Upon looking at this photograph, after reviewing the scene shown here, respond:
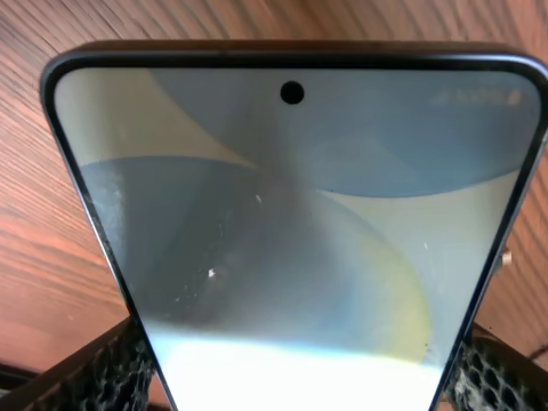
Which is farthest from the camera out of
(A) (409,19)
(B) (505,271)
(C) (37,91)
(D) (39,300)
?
(D) (39,300)

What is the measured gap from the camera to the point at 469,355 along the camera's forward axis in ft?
0.262

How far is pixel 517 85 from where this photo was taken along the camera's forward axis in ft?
0.160

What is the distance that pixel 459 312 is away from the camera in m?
0.074

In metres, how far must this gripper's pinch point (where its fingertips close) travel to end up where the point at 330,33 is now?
0.100

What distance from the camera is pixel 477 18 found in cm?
12.1

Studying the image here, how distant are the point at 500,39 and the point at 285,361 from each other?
130mm

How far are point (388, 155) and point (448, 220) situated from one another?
17 millimetres

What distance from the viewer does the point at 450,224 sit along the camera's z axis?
63 millimetres

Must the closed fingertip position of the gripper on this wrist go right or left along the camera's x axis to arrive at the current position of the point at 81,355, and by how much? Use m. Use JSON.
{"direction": "left", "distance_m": 0.044}

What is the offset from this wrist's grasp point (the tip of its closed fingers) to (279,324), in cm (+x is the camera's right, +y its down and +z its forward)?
(-0.7, -0.8, -1.3)

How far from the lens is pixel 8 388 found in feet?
1.215

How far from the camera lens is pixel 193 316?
0.083 metres

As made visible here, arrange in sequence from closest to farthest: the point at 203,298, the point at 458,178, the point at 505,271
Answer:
the point at 458,178 → the point at 203,298 → the point at 505,271

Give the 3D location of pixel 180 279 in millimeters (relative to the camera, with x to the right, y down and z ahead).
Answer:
(-19, 15, 77)

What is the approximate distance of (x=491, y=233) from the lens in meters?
0.062

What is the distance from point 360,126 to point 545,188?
17.8 centimetres

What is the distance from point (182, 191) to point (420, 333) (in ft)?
0.193

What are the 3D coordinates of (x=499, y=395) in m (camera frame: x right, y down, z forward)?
(0.045, 0.038, 0.069)

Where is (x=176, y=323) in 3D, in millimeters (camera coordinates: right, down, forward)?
(-21, 26, 85)

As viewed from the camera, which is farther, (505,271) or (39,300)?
(39,300)

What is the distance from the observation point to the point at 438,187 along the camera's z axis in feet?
0.195

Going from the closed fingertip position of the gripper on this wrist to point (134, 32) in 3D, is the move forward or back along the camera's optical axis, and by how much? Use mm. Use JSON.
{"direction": "forward", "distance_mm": 35}

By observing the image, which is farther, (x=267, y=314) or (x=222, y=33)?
(x=222, y=33)

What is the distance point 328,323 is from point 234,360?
0.027 metres

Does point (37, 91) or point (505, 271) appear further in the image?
point (505, 271)
